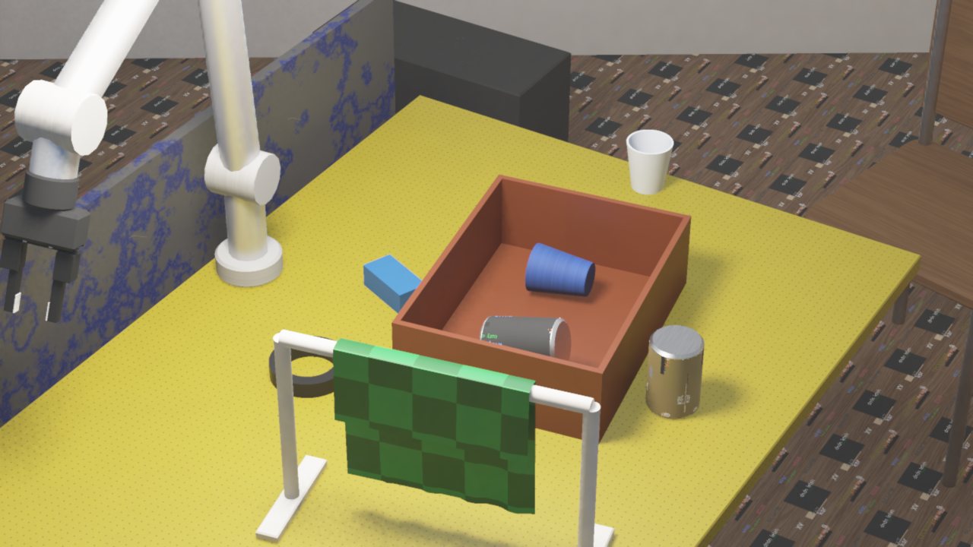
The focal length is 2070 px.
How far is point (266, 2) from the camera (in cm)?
538.0
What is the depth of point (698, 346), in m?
2.77
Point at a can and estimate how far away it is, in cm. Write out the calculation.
Location: (674, 371)
Edge pixels: (670, 418), (678, 325)
Size in pixels = sqrt((678 - 670)**2 + (418 - 325)**2) = 93 px
True size ~ 12.7 cm
Distance from the camera = focal length * true size / size in pixels = 2070 * 12.7 / 93 = 282.7 cm
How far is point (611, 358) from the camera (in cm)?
273.2
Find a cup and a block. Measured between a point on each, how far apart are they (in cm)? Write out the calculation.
Cup: at (648, 159), depth ~ 322.3 cm
Block: at (390, 281), depth ~ 301.2 cm
Offset across the image ~ 43.6 cm
Depth offset = 322.3 - 301.2 = 21.1 cm
Distance = sqrt(offset across the image**2 + depth offset**2) = sqrt(43.6**2 + 21.1**2) = 48.4 cm
